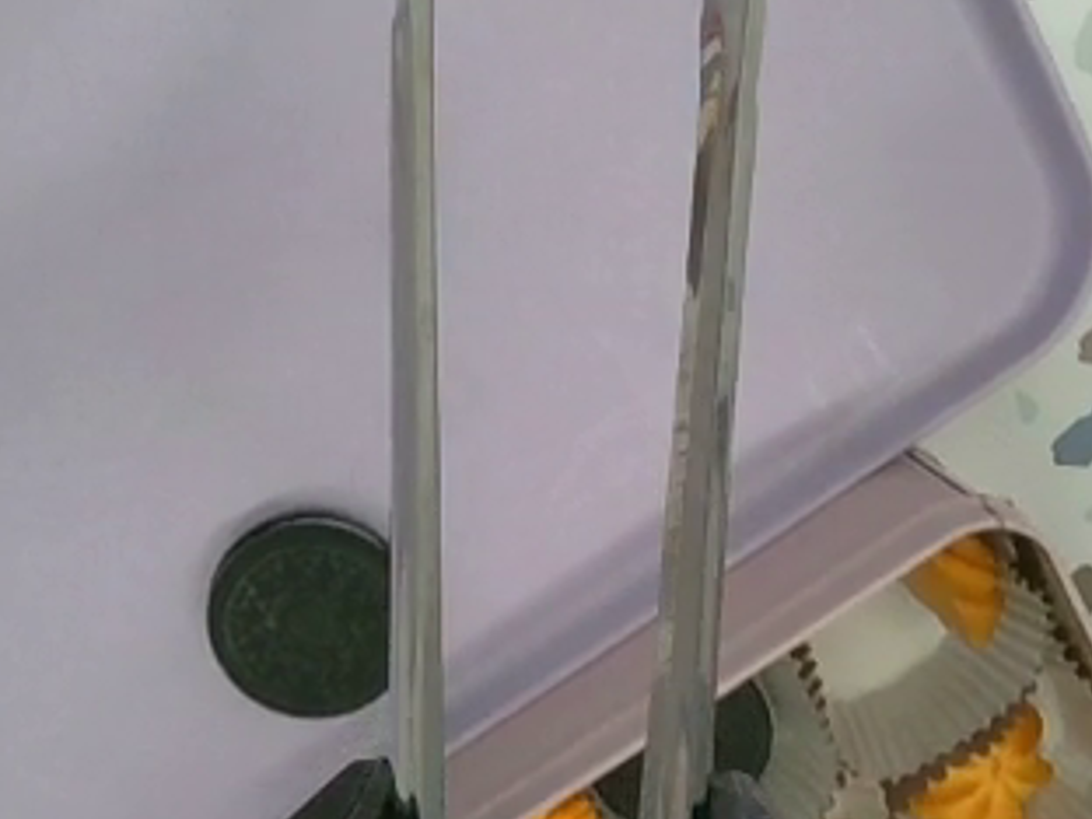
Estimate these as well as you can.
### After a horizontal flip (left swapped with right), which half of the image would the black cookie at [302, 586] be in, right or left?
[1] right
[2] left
1

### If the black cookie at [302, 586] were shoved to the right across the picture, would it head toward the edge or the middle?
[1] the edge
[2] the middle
2

